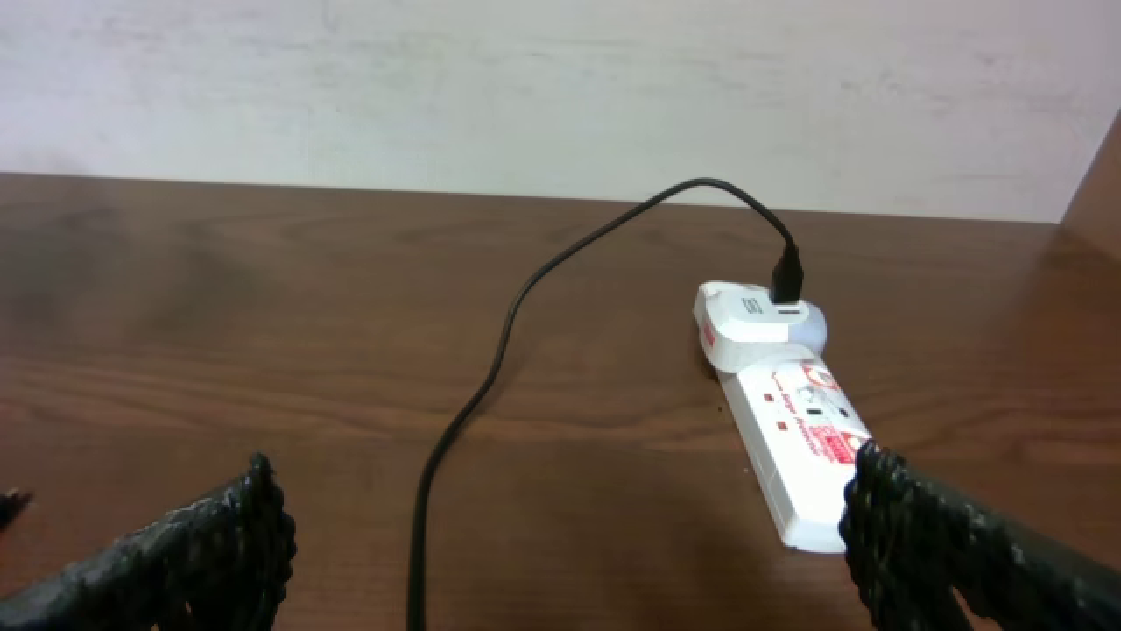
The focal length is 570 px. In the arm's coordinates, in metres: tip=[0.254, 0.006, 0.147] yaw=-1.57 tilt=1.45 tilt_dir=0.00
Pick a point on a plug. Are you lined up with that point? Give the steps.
Plug: at (790, 277)
Spot straight below the gripper: below the image
Offset right in the image ≈ 0.138 m
Offset up in the image ≈ 0.234 m
Image right, in the arm's axes = (cos(yaw), sin(yaw)) = (cos(-1.57), sin(-1.57)) = (0.001, -1.000)
Image up, in the arm's axes = (-sin(yaw), cos(yaw)) = (1.000, 0.001)
Move = offset right * image right + offset up * image up = 0.138 * (0.001, -1.000) + 0.234 * (1.000, 0.001) = (0.234, -0.138) m
New position = tip + move = (0.254, 0.006) + (0.234, -0.138) = (0.488, -0.132) m
Length of the move = sqrt(0.234^2 + (-0.138)^2) = 0.272 m
Lined up (within 0.02 m)? 0.272 >= 0.02, so no
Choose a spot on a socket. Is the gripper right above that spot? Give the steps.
Socket: at (797, 430)
Spot straight below the gripper: below the image
Offset right in the image ≈ 0.129 m
Offset up in the image ≈ 0.158 m
Image right, in the arm's axes = (cos(yaw), sin(yaw)) = (cos(-1.57), sin(-1.57)) = (0.001, -1.000)
Image up, in the arm's axes = (-sin(yaw), cos(yaw)) = (1.000, 0.001)
Move = offset right * image right + offset up * image up = 0.129 * (0.001, -1.000) + 0.158 * (1.000, 0.001) = (0.158, -0.129) m
New position = tip + move = (0.254, 0.006) + (0.158, -0.129) = (0.412, -0.123) m
Length of the move = sqrt(0.158^2 + (-0.129)^2) = 0.204 m
Lined up (within 0.02 m)? 0.204 >= 0.02, so no
